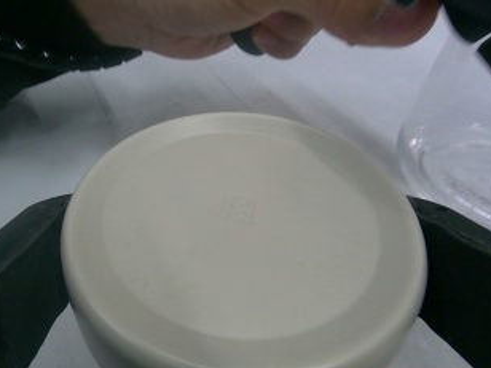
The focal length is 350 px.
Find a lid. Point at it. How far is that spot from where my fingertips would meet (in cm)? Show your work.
Where the fingertips would meet: at (227, 211), depth ≈ 11.2 cm
Lid: at (238, 239), depth ≈ 7.1 cm
Forward = object depth − fingertip depth = 7.1 − 11.2 = -4.1 cm
Right of the fingertips ≈ -0.1 cm
Down from the fingertips ≈ 0.3 cm
Distance = √(forward² + right² + down²) = √((-4.1)² + (-0.1)² + 0.3²) = 4.1 cm
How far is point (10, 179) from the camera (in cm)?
19.9
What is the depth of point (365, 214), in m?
0.075
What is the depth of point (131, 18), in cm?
15.8
